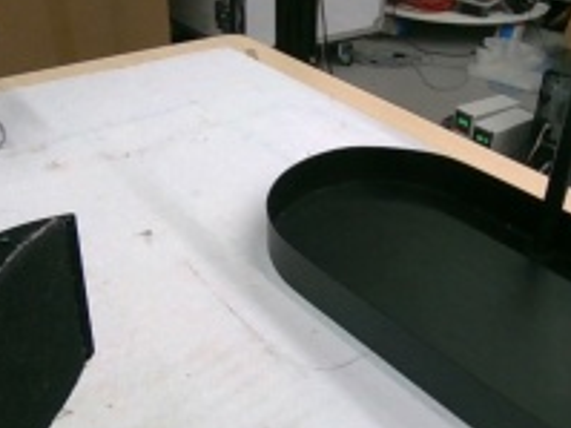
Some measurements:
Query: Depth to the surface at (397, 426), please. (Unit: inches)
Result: 11.1 inches.
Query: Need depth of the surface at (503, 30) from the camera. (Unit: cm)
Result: 282.5 centimeters.
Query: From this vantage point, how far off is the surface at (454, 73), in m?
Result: 2.605 meters.
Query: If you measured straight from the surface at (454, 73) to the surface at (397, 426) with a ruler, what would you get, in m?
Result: 2.514 meters.
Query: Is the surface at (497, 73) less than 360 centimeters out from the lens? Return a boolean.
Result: True
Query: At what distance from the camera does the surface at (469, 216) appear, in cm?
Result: 42.1 centimeters.
